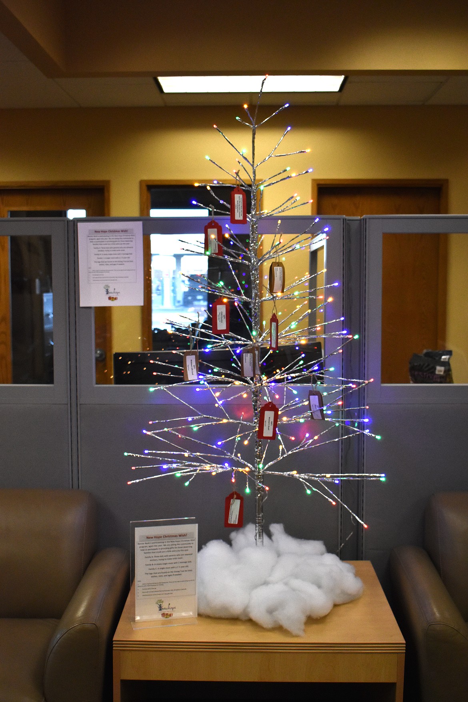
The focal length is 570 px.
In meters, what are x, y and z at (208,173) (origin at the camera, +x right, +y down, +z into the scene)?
(-0.17, -1.20, 3.83)

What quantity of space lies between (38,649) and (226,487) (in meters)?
0.72

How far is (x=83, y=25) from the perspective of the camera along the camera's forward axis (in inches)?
121

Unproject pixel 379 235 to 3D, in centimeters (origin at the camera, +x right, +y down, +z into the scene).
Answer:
(48, -38, 187)

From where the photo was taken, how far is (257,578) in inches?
61.6

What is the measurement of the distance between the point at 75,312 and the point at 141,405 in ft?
1.26

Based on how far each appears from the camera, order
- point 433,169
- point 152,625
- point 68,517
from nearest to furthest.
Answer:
1. point 152,625
2. point 68,517
3. point 433,169

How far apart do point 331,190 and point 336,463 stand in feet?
8.12

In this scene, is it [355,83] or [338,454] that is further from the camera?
[355,83]

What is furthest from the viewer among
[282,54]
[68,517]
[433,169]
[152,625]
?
[433,169]

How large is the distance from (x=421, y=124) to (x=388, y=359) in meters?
2.53

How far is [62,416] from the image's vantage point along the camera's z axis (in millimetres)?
1934

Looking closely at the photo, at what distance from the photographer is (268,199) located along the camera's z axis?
378 cm

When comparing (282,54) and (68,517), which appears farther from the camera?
(282,54)

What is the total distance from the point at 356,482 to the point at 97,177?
2.85 meters

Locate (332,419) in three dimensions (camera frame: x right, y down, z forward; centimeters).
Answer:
(31, 21, 176)

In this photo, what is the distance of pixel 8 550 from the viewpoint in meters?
1.75

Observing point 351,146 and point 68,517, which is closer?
point 68,517

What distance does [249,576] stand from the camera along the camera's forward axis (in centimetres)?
156

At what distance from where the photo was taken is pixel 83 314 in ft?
6.24

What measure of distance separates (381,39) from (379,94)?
54 centimetres

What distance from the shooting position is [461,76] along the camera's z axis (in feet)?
10.6

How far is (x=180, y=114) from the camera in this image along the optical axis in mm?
3820
